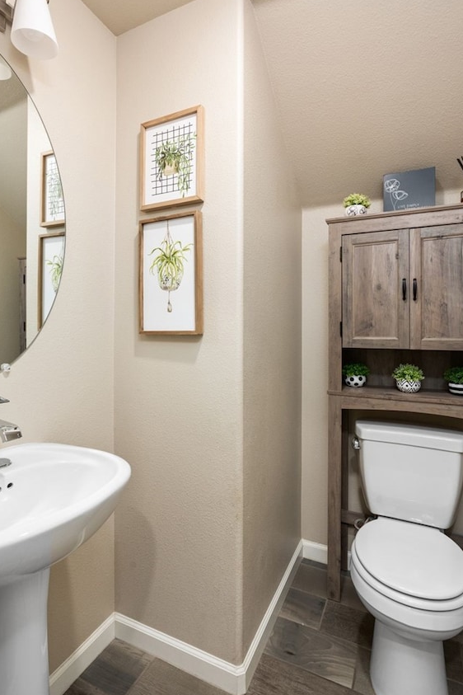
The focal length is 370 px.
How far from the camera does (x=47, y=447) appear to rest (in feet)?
3.65

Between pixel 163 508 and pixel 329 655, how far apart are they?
879 millimetres

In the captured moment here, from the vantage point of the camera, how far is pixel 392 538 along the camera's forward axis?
1501mm

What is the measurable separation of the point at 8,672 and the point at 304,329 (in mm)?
1784

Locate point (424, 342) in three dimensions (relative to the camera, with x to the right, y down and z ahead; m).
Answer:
(0.83, -0.02, 1.61)

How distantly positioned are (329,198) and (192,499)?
5.40 feet

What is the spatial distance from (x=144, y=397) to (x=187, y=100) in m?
1.11

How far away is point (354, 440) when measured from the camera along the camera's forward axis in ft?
6.24

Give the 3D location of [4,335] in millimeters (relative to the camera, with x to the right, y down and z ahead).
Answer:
(-681, -36, 1107)

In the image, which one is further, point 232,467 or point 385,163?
point 385,163

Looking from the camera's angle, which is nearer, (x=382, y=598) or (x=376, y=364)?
(x=382, y=598)

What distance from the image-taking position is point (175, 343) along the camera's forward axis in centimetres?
137

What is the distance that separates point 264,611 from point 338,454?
72cm

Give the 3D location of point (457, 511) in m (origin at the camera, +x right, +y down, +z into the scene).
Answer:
(1.04, 0.75, 1.76)

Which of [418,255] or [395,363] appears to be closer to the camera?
[418,255]

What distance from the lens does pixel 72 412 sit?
1339 mm

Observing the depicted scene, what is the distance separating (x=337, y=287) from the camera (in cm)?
175

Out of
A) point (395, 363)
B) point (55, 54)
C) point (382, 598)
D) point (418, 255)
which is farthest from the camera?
point (395, 363)

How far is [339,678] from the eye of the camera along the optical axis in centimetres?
141

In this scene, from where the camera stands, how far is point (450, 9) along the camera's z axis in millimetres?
1272

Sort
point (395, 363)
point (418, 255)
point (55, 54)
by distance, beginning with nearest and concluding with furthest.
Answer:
point (55, 54)
point (418, 255)
point (395, 363)

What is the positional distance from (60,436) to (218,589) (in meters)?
0.77

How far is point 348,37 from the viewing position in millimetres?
1379
